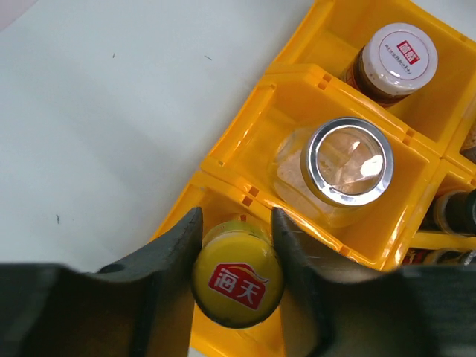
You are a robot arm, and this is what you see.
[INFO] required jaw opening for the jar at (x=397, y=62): 5.8 cm.
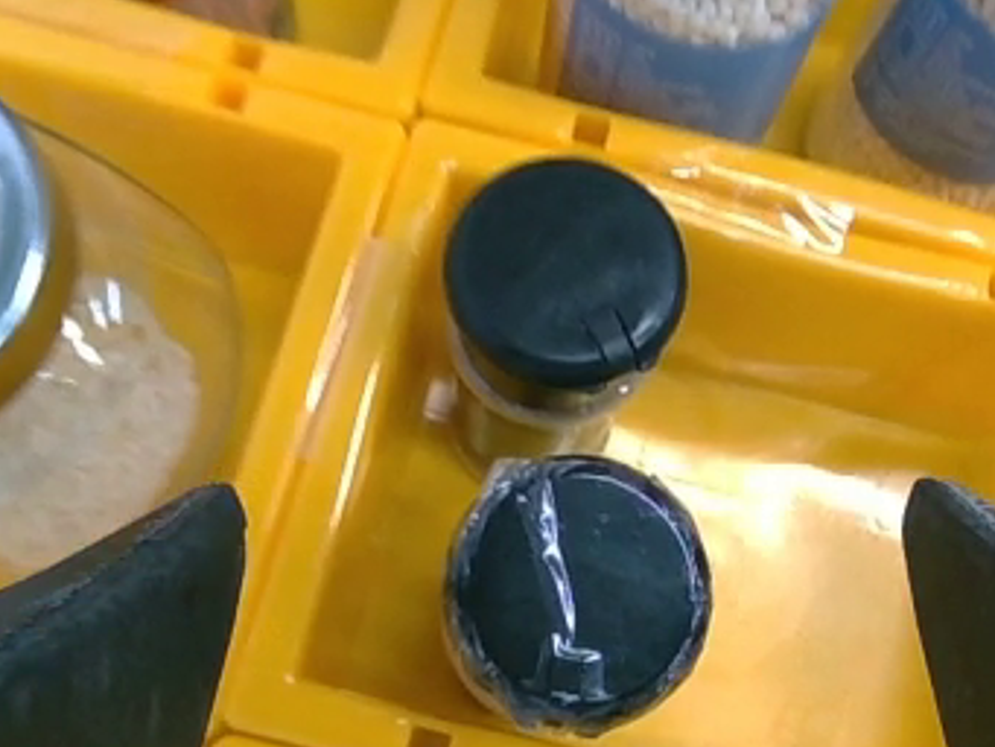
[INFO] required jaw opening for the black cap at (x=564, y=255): 4.0 cm.
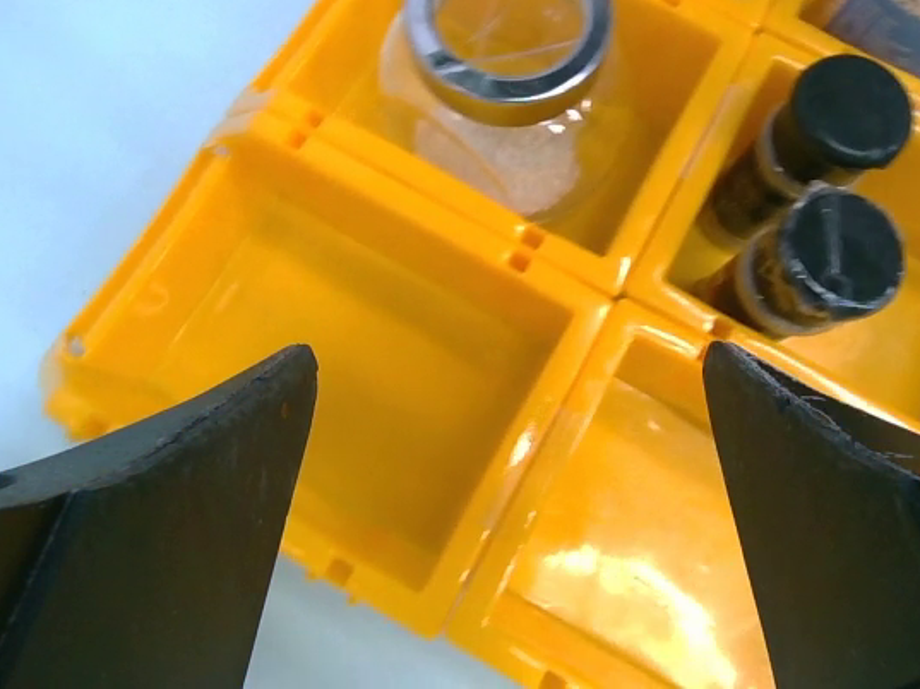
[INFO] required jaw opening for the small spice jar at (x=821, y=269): 3.6 cm.
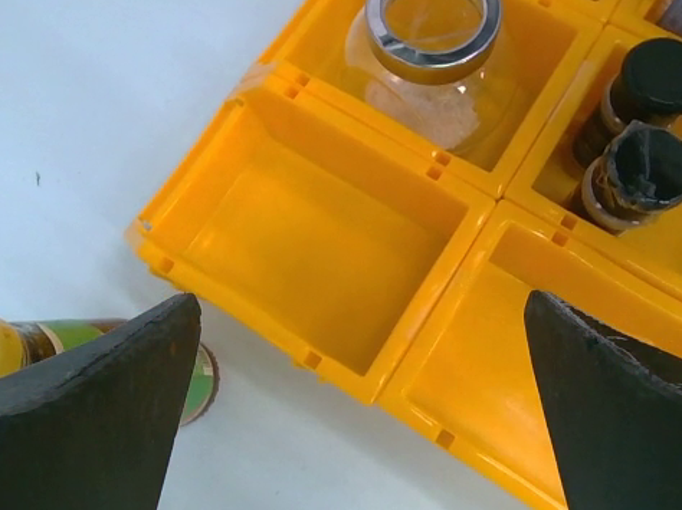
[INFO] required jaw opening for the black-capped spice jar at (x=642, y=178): 3.8 cm.
